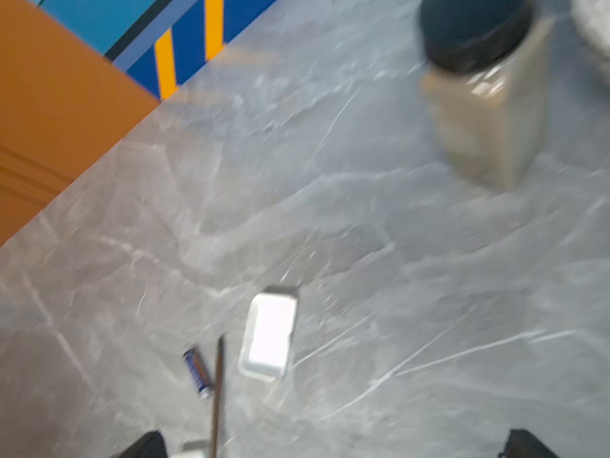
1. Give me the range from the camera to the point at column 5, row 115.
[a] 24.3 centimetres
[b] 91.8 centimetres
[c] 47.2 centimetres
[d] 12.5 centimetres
c
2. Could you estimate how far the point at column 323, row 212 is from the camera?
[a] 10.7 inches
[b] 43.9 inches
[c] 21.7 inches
a
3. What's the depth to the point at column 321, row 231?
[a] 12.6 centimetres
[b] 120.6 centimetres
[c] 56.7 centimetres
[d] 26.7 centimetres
d
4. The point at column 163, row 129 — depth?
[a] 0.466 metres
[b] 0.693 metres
a
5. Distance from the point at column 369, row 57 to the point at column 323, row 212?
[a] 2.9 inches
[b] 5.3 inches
b
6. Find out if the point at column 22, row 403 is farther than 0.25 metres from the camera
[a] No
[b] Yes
b
